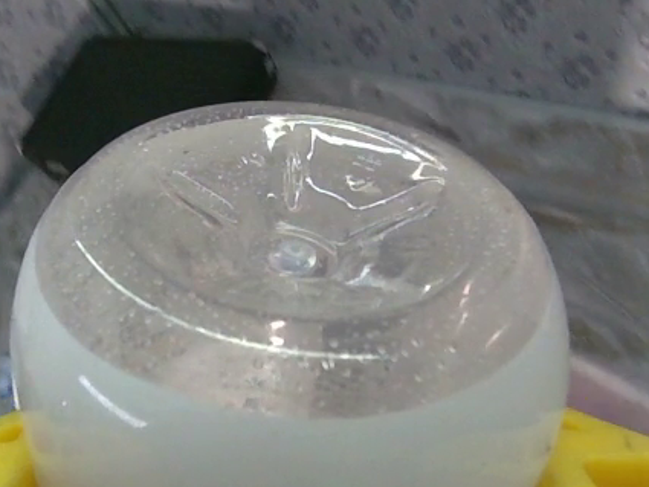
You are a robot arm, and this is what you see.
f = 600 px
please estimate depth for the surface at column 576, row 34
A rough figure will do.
The z-distance from the camera to the surface at column 576, row 34 is 553 millimetres.
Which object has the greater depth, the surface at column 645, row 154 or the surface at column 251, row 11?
Comparing the surface at column 645, row 154 with the surface at column 251, row 11, the object at greater depth is the surface at column 251, row 11.
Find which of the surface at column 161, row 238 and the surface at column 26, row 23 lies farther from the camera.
Comparing the surface at column 26, row 23 and the surface at column 161, row 238, the more distant object is the surface at column 26, row 23.
